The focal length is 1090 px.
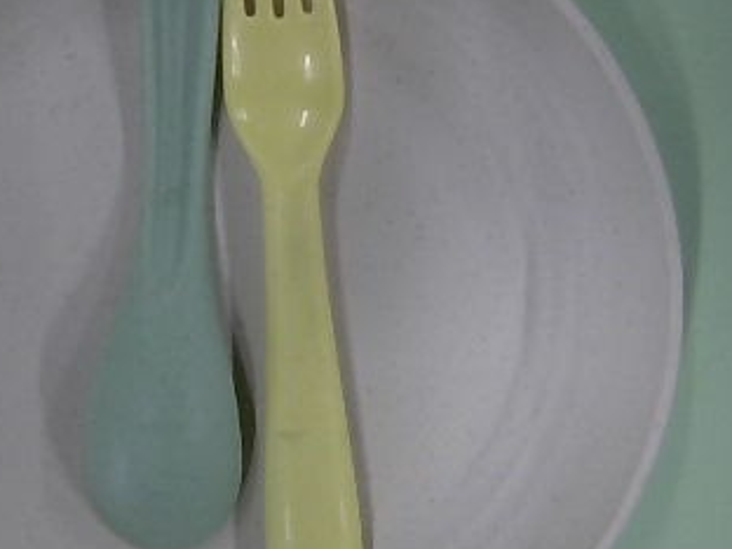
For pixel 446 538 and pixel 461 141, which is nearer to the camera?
pixel 461 141

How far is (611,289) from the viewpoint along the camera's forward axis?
24.9cm

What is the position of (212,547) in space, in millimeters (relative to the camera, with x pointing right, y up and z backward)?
(-36, -64, -259)

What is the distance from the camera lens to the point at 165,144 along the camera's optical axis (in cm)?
23.3

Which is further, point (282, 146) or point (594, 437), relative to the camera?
point (594, 437)

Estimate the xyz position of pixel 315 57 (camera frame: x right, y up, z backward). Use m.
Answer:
(-0.011, 0.045, -0.226)

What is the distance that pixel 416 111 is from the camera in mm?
238

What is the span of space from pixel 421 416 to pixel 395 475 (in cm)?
1.5

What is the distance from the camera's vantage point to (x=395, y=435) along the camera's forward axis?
25.5cm

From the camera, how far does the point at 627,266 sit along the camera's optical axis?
0.811 feet

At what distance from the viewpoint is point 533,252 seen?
0.810 feet

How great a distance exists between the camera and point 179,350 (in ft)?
0.80

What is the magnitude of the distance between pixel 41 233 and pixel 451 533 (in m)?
0.12

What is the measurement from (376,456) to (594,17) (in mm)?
111

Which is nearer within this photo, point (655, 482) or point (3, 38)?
point (3, 38)

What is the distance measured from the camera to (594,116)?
234mm

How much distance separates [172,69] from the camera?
0.23 meters

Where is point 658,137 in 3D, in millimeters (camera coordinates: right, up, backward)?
(65, 31, -244)

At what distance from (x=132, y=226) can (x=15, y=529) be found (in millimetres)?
77

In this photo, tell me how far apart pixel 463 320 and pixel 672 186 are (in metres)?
0.06

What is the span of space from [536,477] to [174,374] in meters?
0.09
